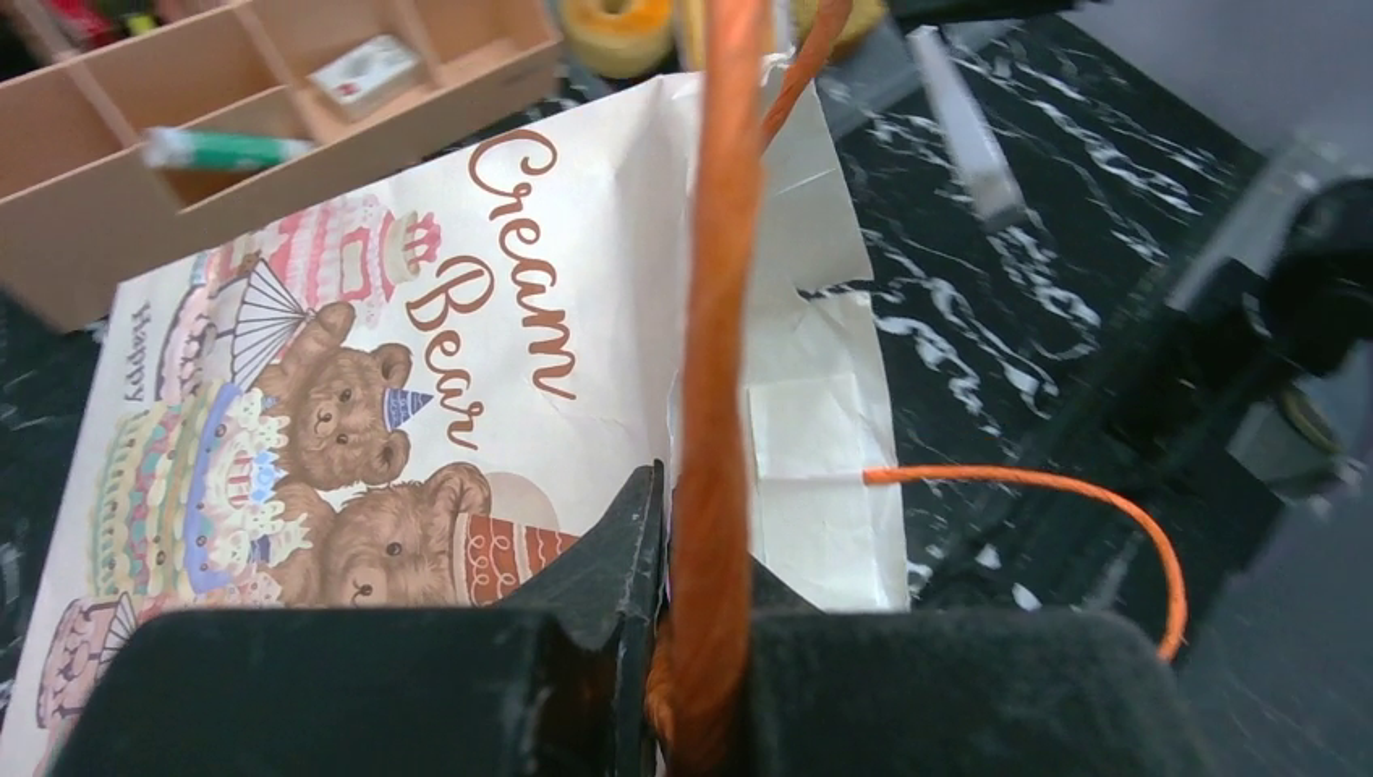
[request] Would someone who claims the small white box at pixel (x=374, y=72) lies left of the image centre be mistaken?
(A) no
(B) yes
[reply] A
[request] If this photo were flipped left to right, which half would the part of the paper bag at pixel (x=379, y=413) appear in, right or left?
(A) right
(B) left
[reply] A
